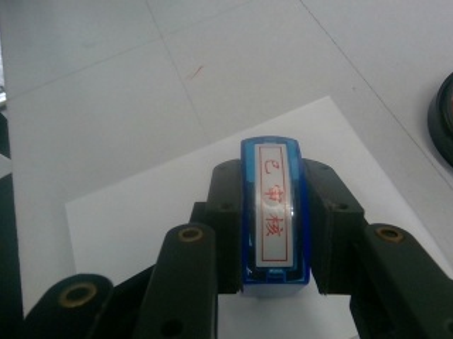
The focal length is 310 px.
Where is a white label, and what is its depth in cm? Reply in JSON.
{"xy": [273, 185], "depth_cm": 8.6}
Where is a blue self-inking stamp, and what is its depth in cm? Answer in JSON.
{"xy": [275, 250], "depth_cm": 8.3}
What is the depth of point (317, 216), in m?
0.080
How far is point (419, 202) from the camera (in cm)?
13.7
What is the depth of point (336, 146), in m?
0.153
